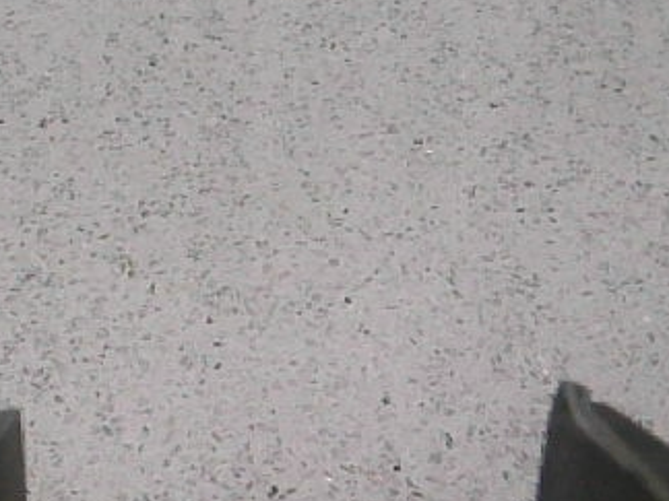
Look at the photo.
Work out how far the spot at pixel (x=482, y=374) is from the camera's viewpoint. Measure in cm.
28.8

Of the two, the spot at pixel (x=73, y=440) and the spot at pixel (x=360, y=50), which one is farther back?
spot at pixel (x=360, y=50)

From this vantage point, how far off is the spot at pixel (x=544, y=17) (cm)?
36.9

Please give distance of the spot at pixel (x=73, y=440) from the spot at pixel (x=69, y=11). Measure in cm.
16.1

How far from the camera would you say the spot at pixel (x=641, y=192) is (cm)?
32.8

